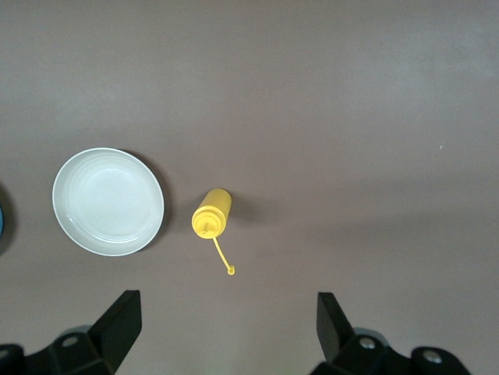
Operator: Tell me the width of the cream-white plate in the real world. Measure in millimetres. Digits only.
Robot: 196
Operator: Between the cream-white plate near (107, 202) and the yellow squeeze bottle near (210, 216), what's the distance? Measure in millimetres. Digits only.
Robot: 254
